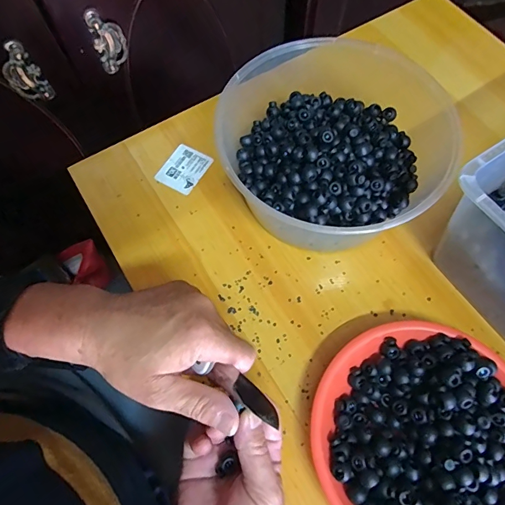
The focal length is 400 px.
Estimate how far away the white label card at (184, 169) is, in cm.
48.9
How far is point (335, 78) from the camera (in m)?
0.376
